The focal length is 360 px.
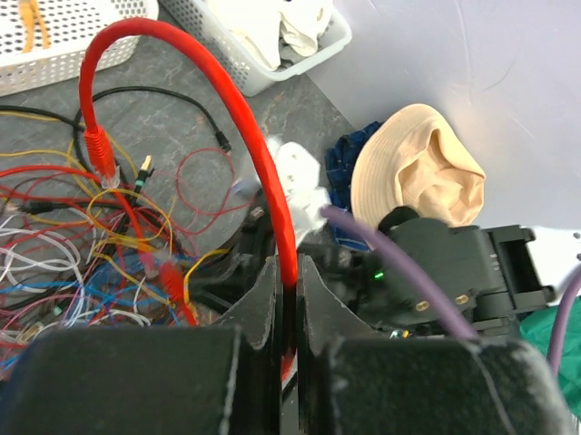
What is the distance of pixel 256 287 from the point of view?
10.4 cm

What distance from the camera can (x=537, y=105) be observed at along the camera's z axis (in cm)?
55.6

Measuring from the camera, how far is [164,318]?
0.420 metres

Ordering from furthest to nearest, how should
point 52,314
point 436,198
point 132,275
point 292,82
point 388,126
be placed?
point 292,82
point 388,126
point 436,198
point 132,275
point 52,314

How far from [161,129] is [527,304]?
49.2cm

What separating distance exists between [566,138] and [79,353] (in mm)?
708

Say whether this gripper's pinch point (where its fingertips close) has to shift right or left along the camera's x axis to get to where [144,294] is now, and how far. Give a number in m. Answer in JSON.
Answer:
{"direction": "left", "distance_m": 0.179}

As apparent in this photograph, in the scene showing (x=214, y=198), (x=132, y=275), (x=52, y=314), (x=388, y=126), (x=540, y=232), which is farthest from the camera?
(x=388, y=126)

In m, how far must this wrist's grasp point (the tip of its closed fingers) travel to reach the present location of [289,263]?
0.039

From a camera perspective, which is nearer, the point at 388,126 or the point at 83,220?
the point at 83,220

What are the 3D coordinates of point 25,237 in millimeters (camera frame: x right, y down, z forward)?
(-288, 20, 376)

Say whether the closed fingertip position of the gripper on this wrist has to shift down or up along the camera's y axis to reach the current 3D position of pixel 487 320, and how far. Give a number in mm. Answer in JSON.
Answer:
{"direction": "down", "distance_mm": 41}

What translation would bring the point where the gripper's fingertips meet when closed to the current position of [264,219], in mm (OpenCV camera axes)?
(-19, -18, 95)

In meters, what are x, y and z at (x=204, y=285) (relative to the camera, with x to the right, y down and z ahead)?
(-0.073, 0.053, 0.286)

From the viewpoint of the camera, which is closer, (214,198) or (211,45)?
(214,198)

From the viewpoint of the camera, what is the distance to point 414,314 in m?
0.188

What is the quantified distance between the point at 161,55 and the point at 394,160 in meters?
0.408

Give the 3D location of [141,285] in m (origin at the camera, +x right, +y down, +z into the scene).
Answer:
(-0.183, 0.079, 0.420)

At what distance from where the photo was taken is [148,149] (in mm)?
500

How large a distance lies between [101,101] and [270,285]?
0.502 meters

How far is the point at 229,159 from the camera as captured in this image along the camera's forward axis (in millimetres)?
558

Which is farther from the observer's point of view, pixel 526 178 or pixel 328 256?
pixel 526 178

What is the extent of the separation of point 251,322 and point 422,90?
0.670m

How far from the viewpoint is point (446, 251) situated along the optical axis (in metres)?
0.191

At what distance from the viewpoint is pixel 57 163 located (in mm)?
437

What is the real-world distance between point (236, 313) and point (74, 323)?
1.231ft

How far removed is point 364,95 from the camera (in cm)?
71.8
